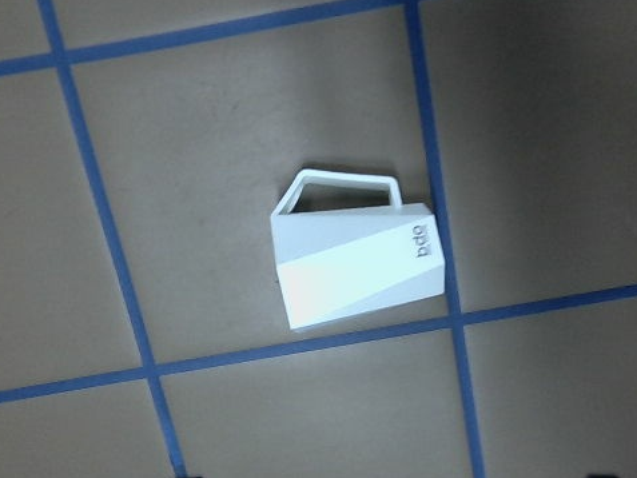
Find the real distance, not the image one, between the spot at pixel (x=548, y=196) and the spot at pixel (x=186, y=450). Answer in a sentence.
From the spot at pixel (x=548, y=196) to the spot at pixel (x=186, y=450) it is 34.8 centimetres.
Find the real distance, not the image one, between the spot at pixel (x=387, y=143) and the spot at pixel (x=366, y=134). Answer in a sentence.
From the spot at pixel (x=387, y=143) to the spot at pixel (x=366, y=134) it is 1.7 centimetres.
Find the real distance, not the image one, between the spot at pixel (x=215, y=99) and the spot at pixel (x=564, y=354). Answer in a sentence.
From the spot at pixel (x=215, y=99) to the spot at pixel (x=564, y=354) it is 32.7 centimetres.
Along the viewing direction, how far away is the spot at pixel (x=215, y=99)? Answer in a sentence.
The spot at pixel (x=215, y=99) is at a depth of 43.6 centimetres.
Tell me: the spot at pixel (x=366, y=134) or the spot at pixel (x=186, y=450), which is nearer the camera? Answer in a sentence.
From the camera's viewpoint, the closer of the spot at pixel (x=366, y=134) and the spot at pixel (x=186, y=450) is the spot at pixel (x=366, y=134).
